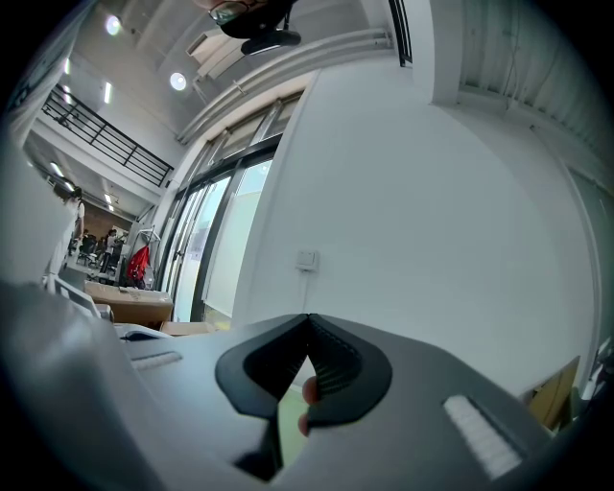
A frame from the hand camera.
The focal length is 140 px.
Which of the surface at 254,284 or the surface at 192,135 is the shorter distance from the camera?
surface at 254,284

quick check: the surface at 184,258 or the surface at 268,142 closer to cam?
surface at 268,142

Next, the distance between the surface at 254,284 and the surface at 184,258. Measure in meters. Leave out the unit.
1.88

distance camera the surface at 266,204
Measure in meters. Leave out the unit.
0.80

